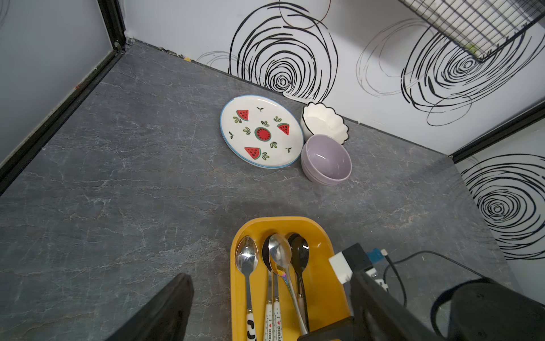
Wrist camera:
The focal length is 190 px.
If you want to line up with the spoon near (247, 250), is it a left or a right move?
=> Left.
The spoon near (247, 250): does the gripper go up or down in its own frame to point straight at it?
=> Down.
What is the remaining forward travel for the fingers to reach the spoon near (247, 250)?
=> Around 15.8 centimetres.
